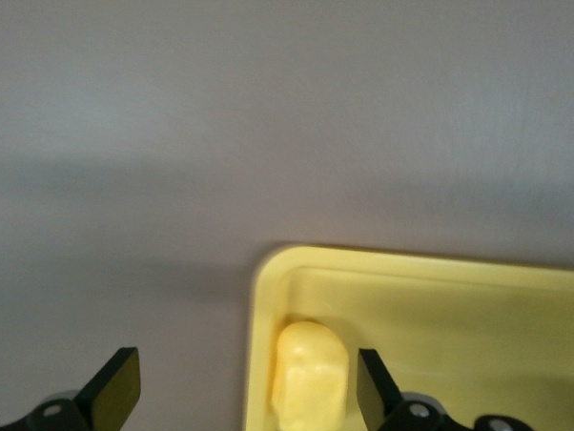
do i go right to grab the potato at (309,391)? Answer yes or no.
yes

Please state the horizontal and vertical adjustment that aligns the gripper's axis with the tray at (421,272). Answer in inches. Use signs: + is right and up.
+4.9, +0.9

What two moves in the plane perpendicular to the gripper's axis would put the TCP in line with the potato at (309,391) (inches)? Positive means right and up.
+1.5, -2.4

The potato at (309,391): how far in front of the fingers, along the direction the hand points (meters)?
0.096

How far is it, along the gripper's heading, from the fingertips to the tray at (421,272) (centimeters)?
11.7

